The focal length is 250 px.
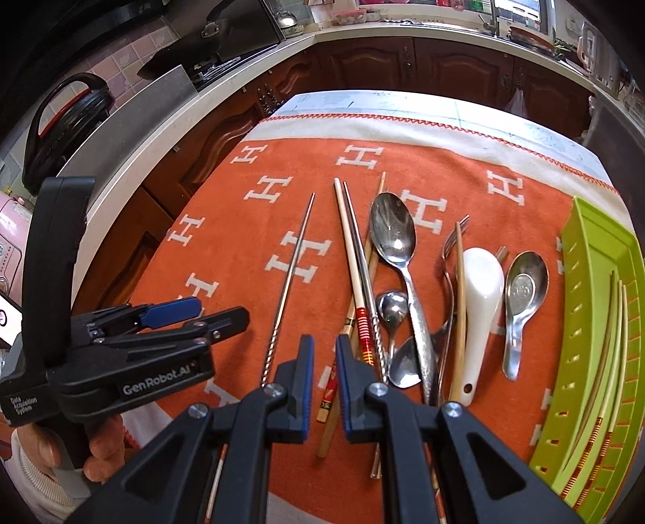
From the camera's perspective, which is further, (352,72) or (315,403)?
(352,72)

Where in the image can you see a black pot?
(65,121)

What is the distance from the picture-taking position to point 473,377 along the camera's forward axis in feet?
0.436

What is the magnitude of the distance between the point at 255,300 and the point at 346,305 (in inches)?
3.12

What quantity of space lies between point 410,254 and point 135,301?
1.060 feet

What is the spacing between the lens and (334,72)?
69.9 centimetres

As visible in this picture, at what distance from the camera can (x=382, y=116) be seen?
30.2 centimetres

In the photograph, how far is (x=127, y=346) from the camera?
8.4 centimetres

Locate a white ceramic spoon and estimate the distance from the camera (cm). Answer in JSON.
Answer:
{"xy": [480, 298], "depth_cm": 14.4}

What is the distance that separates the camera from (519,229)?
0.583 feet

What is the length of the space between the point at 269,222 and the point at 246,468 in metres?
0.230

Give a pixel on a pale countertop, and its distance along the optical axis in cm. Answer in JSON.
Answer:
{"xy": [169, 121], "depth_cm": 30.9}

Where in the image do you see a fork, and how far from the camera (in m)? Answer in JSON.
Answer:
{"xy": [452, 241], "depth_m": 0.183}

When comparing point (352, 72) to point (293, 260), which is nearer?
point (293, 260)

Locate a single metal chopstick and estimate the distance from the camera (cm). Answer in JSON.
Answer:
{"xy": [292, 266], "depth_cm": 21.4}

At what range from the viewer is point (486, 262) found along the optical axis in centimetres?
15.7

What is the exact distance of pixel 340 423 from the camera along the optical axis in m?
0.148

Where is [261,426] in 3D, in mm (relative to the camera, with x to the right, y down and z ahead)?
(-19, 44, 62)

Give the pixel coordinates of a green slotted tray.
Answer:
(593, 323)

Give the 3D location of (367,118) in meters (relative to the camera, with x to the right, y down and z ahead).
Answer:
(0.065, -0.238, 0.308)

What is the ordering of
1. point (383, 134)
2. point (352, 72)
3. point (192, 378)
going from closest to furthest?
1. point (192, 378)
2. point (383, 134)
3. point (352, 72)

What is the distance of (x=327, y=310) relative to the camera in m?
0.189

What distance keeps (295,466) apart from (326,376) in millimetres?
74
